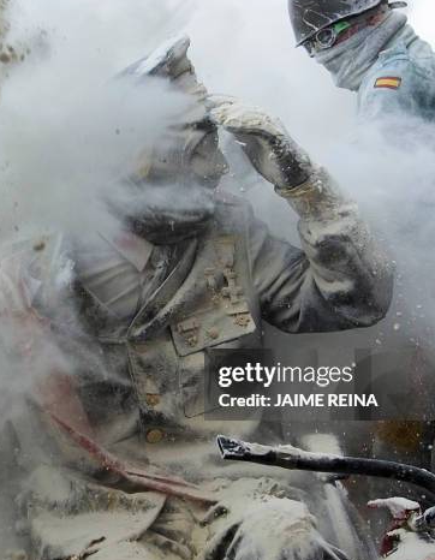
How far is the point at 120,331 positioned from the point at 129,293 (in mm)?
132

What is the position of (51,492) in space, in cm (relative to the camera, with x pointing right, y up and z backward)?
(-57, -72, -326)

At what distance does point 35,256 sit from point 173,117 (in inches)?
26.7

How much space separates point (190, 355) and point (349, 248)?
667 mm

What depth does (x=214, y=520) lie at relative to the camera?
9.87 feet

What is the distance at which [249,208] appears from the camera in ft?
11.5

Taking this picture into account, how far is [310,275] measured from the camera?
3359 millimetres

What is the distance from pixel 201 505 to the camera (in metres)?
3.12

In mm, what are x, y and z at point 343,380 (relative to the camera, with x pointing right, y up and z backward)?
(529, -423, -4015)

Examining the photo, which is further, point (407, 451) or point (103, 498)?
point (407, 451)

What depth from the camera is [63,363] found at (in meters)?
3.26

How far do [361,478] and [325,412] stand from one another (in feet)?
0.98

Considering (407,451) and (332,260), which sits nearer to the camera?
(332,260)

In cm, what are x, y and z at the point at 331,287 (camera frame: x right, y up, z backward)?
(39, -3, -325)

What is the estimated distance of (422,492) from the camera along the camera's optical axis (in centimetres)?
373

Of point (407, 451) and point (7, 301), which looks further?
point (407, 451)

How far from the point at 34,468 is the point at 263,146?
1.39 metres

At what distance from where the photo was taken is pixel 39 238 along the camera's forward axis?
130 inches

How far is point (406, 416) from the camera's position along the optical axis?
14.0 feet

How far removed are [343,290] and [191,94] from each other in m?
0.85

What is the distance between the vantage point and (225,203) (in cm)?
345
